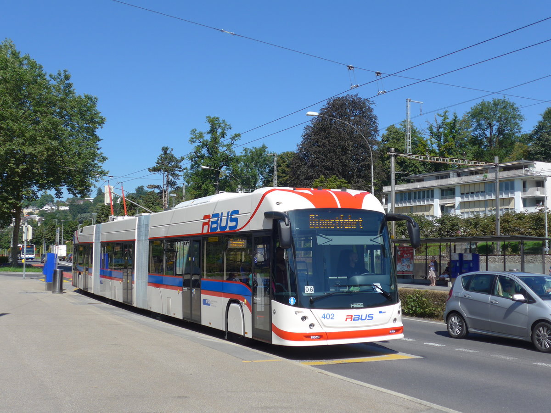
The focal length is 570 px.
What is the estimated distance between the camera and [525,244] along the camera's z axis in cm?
5219

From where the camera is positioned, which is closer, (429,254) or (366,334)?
(366,334)

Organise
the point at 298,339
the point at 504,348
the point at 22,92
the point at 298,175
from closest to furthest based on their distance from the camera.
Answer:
1. the point at 298,339
2. the point at 504,348
3. the point at 22,92
4. the point at 298,175

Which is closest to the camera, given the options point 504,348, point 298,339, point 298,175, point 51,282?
point 298,339

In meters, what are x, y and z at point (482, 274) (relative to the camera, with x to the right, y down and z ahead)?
(4.60, 1.50, 12.70)

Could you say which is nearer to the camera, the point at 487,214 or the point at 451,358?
the point at 451,358

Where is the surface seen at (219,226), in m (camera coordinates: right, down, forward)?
(-1.24, 0.43, 12.67)

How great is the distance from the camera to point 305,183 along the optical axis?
59.4 meters

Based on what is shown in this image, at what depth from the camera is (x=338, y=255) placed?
32.9 feet

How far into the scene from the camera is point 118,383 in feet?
23.6

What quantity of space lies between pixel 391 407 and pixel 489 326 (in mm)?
6606

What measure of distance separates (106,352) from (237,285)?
2.99 meters

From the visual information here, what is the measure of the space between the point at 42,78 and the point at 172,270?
1374 inches

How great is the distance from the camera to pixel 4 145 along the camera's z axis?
134 feet

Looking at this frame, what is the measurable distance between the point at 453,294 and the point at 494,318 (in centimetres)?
140

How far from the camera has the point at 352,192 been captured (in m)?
11.2

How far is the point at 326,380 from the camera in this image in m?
7.75

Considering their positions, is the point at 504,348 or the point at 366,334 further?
the point at 504,348

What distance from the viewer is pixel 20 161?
42.9 meters

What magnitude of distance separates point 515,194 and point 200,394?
241ft

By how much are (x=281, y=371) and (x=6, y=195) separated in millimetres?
40751

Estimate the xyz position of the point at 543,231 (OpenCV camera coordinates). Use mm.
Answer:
(26405, 2466, 56438)

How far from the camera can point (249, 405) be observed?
6.32 m
